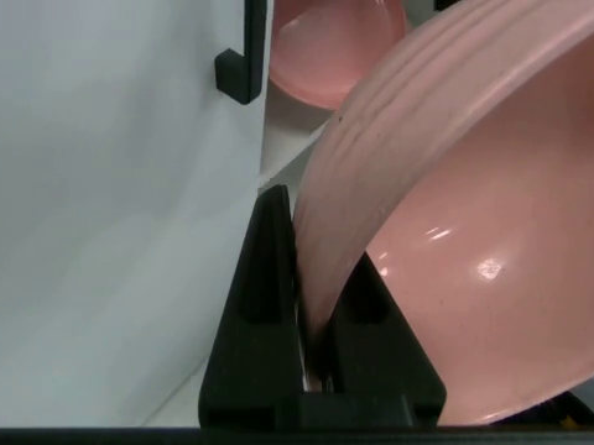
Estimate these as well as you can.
For this image, determine the depth of pixel <407, 225>. Round it. Answer in a sentence. Answer: That's 15 centimetres.
How distant is pixel <516, 262> from pixel <558, 101>? Round it. Tell me briefly. Answer: About 6 centimetres apart.
Pixel <587, 340> is it farther from camera than pixel <558, 101>? Answer: yes
From the camera, how far is pixel <516, 262>? Round it. Answer in a sentence. Answer: I'd estimate 16 centimetres.
